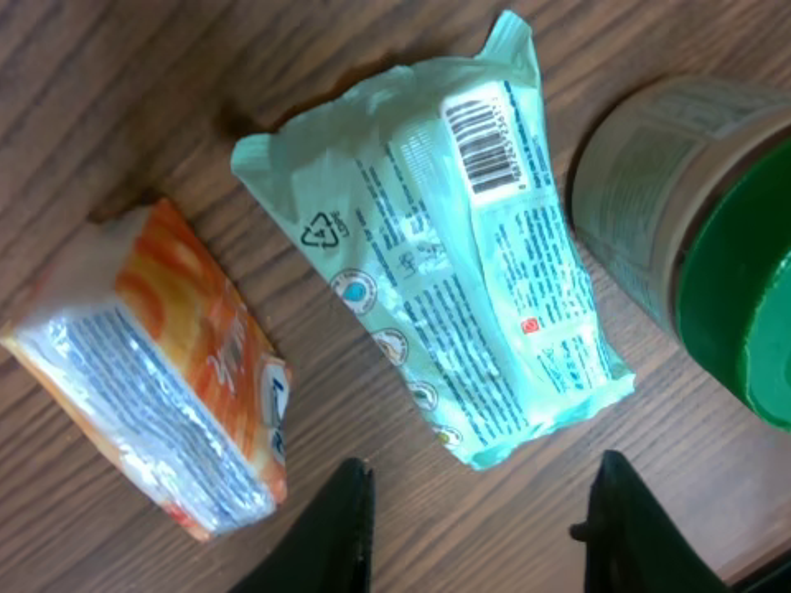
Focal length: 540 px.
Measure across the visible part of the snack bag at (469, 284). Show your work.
True size ≈ 11.8 cm
Opposite edges: (371, 79), (542, 434)
Apparent size = sqrt((542 - 371)^2 + (434 - 79)^2) = 394 px
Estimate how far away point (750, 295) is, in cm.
9.9
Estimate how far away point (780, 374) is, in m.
0.107
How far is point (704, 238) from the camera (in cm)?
10.8
